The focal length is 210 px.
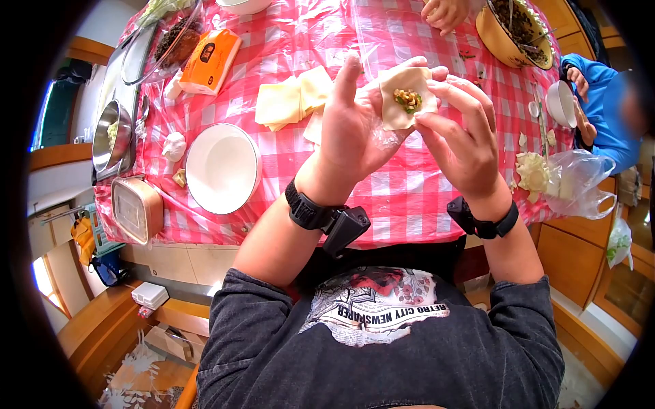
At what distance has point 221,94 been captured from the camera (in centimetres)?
28.2

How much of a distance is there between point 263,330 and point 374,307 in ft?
0.53

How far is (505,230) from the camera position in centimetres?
23.0

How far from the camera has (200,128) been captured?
28.8cm

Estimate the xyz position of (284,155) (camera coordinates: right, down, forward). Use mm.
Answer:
(-101, -75, 315)

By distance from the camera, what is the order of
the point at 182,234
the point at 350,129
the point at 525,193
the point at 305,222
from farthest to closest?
the point at 525,193
the point at 182,234
the point at 305,222
the point at 350,129

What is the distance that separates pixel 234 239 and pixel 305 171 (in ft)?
0.69

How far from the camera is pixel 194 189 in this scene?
0.25 metres

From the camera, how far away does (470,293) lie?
1.23 metres

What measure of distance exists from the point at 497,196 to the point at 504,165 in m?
0.19

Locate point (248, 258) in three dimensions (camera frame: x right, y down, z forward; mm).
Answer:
(-144, 79, 270)

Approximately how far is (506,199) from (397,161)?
180 mm

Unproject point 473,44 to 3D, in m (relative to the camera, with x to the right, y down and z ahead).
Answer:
(0.261, -0.334, 0.283)

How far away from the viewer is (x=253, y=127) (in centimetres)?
29.8

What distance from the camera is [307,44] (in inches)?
10.69

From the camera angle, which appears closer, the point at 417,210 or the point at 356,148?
the point at 356,148

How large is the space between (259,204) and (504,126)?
50.1 cm

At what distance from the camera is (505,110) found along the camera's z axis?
316mm

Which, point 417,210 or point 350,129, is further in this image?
point 417,210

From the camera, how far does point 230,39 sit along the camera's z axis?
0.23m

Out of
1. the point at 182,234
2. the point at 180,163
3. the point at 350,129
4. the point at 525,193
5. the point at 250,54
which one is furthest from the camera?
the point at 525,193

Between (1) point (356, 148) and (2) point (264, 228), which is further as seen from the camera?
(2) point (264, 228)

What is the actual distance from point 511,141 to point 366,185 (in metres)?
0.33
